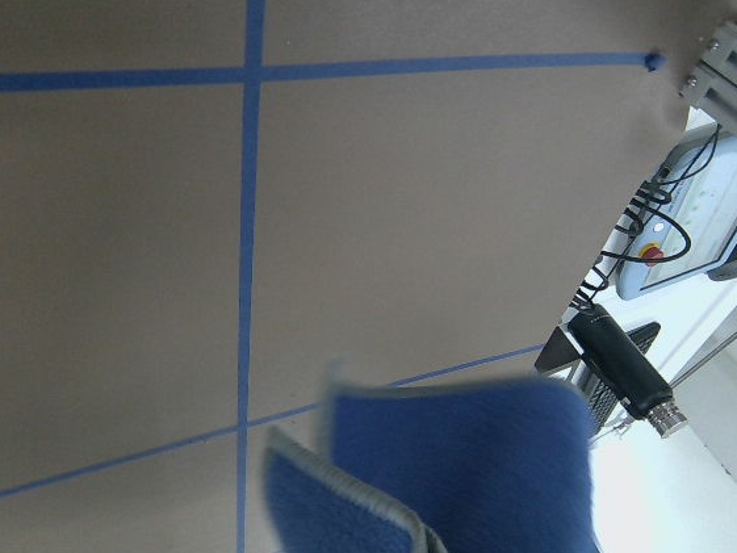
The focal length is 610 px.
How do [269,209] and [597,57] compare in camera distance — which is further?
[597,57]

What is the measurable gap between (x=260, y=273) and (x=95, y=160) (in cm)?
14.0

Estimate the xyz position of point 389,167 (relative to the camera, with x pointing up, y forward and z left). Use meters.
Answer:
(0.080, 0.448, -0.015)

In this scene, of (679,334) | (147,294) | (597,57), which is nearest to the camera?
(147,294)

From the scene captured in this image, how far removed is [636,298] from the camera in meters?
0.948

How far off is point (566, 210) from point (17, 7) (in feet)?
1.492

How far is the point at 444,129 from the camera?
44.7 cm

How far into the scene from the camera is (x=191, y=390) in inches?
17.54

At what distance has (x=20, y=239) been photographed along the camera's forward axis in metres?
0.323

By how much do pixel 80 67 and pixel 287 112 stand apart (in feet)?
0.402

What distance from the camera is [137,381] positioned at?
0.411m

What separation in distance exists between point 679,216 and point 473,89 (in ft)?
1.811

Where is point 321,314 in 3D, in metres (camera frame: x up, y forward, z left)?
(-0.031, 0.495, 0.038)

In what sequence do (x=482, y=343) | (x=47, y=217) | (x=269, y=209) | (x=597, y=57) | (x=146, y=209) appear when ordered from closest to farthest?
(x=47, y=217) → (x=146, y=209) → (x=269, y=209) → (x=597, y=57) → (x=482, y=343)

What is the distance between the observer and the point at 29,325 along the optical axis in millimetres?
346

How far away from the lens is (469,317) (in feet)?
2.023

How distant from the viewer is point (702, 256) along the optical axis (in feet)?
3.119

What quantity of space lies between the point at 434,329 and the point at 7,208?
0.389 meters

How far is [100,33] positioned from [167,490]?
1.106 feet

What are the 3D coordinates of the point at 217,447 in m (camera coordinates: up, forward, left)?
(-0.136, 0.490, 0.120)

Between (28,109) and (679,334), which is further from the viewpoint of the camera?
(679,334)

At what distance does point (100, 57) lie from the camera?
0.308 metres
